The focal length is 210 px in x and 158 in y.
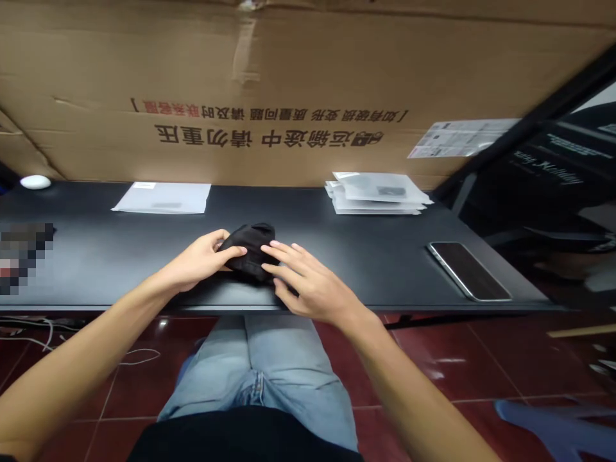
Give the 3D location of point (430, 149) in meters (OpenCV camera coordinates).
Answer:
(0.267, -0.250, 0.564)

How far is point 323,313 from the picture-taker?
29.0cm

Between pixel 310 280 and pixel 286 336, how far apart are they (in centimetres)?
19.5

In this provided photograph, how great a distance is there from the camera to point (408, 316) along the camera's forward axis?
34.18 inches

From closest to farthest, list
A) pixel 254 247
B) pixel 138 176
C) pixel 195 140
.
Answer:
pixel 254 247, pixel 195 140, pixel 138 176

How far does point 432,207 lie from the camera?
2.180ft

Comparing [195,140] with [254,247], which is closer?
[254,247]

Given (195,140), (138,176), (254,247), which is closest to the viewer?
(254,247)

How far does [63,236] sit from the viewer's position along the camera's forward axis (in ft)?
0.937

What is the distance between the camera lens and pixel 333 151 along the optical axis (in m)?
0.495

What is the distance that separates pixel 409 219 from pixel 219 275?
513 millimetres

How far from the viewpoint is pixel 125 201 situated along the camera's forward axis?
36.5cm

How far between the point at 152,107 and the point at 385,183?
513 millimetres

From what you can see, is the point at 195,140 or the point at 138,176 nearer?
the point at 195,140

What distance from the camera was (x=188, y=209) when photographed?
1.308 feet

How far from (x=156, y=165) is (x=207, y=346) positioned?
55.0cm

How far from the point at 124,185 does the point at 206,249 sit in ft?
1.386

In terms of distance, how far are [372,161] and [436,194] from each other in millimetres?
262

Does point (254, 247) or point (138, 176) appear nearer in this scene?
point (254, 247)

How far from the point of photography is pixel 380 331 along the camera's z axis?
12.10 inches

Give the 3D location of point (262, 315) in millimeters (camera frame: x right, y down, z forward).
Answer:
(-94, 229, 417)

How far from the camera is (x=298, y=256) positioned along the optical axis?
0.309 m

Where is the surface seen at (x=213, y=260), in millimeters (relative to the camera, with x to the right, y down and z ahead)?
(-129, 54, 259)
